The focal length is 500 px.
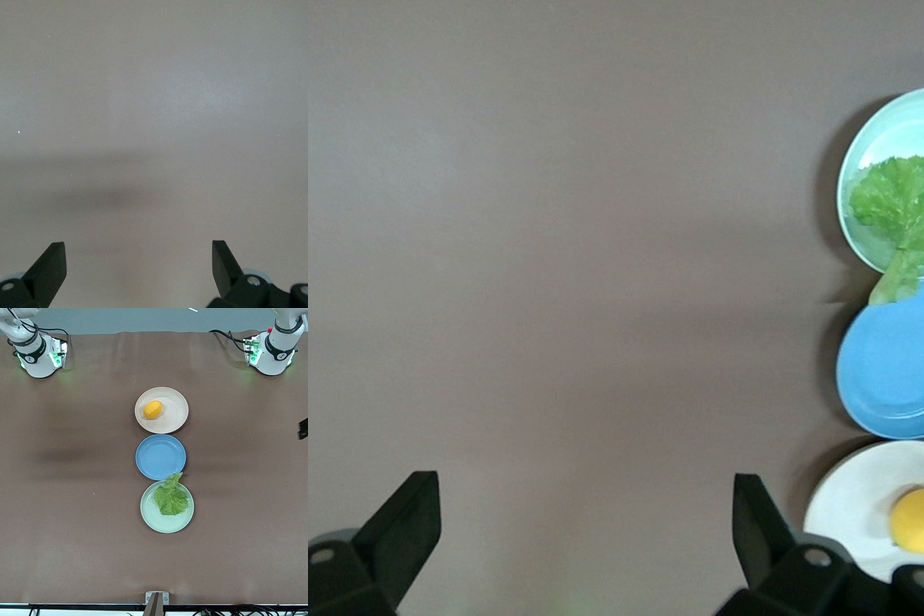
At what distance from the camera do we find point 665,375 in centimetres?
58.1

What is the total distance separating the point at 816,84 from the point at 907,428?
41.8cm

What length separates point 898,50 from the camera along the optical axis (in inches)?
20.25

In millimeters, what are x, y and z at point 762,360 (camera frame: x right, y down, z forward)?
(172, 61, 585)

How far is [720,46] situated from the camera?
0.502m

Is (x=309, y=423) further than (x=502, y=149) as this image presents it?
Yes

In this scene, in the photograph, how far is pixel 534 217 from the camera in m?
0.528

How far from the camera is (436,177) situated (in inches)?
20.19

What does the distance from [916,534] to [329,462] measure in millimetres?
711

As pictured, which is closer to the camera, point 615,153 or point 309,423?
point 615,153

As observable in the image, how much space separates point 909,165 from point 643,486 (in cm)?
47.3

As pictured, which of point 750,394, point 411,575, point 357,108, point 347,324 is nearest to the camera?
point 411,575

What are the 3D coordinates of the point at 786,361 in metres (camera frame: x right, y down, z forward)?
(0.203, 0.063, 0.587)

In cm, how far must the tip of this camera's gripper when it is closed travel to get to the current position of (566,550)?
52.9

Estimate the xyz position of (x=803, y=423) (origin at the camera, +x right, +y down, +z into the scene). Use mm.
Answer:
(232, 142, 609)

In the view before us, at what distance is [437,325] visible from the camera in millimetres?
549

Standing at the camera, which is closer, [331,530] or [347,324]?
[347,324]

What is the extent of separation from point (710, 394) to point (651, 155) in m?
0.281

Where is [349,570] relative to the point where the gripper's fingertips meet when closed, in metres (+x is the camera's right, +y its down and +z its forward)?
(-0.044, -0.011, -0.064)

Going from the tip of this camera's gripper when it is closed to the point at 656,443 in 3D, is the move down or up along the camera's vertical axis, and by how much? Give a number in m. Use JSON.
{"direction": "down", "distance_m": 0.100}

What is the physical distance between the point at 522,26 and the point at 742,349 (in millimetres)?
413

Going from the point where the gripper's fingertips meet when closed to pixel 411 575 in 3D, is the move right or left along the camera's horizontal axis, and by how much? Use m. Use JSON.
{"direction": "left", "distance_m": 0.044}

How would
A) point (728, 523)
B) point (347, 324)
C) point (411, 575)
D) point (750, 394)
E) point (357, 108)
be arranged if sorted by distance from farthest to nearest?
1. point (728, 523)
2. point (750, 394)
3. point (347, 324)
4. point (357, 108)
5. point (411, 575)

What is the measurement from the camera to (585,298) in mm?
552

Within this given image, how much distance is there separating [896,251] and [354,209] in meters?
0.573

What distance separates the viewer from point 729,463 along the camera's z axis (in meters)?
0.615

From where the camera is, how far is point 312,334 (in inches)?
21.36
